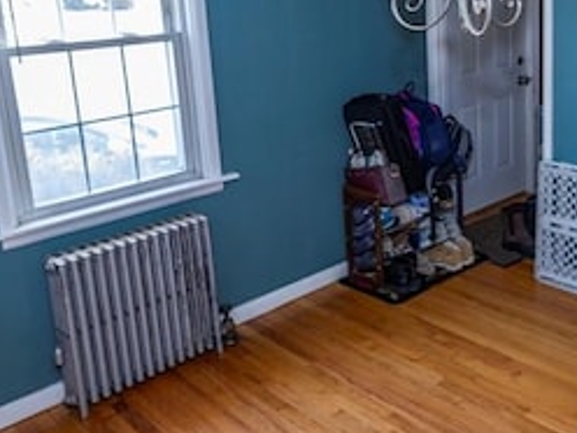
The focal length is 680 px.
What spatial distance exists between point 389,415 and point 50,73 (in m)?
1.86

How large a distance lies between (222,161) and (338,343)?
1.01m

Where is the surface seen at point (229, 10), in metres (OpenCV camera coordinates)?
(-0.26, -0.95, 3.16)

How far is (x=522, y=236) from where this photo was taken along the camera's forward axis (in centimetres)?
406

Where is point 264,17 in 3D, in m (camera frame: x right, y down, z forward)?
(-0.11, -0.96, 3.27)

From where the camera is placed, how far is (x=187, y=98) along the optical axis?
126 inches

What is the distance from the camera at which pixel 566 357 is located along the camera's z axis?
9.48 ft

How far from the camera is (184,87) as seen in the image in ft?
10.5

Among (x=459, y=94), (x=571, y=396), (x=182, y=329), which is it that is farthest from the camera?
(x=459, y=94)

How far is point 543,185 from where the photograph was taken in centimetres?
346

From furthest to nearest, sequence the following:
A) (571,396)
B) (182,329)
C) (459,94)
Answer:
(459,94)
(182,329)
(571,396)

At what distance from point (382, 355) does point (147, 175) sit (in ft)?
4.32

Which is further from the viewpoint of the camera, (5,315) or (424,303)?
(424,303)

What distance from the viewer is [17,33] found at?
274 centimetres

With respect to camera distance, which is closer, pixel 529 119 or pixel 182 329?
pixel 182 329

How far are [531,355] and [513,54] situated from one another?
8.02 ft

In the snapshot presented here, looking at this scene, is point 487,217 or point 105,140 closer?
point 105,140

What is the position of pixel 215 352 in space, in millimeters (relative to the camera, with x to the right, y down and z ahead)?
(-290, 596, 3358)

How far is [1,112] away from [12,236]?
0.46 meters

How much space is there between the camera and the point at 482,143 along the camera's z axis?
14.7 feet

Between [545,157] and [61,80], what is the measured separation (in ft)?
7.64

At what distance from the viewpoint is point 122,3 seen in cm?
296

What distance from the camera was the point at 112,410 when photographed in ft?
10.0
